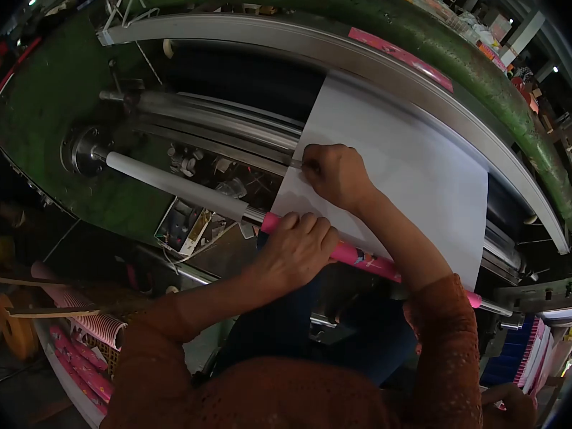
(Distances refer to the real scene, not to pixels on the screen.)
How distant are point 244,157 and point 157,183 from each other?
14.8 centimetres

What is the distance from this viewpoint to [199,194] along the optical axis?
297 mm

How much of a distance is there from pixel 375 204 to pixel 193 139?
1.050 ft

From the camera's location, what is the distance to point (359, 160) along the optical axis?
0.277 m

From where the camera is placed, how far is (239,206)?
29.4cm

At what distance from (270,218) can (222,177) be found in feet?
2.487

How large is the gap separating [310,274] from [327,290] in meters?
0.682

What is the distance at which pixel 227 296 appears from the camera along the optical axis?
0.898 feet

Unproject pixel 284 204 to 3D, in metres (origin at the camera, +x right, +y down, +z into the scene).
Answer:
(-0.002, -0.015, 0.336)

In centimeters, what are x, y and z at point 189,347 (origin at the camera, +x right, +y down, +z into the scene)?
(-54.3, 75.0, 98.5)

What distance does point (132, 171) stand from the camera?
0.299 m

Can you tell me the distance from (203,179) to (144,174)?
2.229ft

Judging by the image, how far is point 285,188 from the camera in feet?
1.112

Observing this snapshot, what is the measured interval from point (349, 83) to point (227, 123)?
0.818 ft

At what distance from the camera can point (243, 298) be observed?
264mm

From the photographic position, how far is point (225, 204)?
0.295m

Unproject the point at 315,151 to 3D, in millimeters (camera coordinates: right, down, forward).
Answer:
(40, -86, 287)

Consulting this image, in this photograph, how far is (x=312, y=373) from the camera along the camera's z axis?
0.241 meters
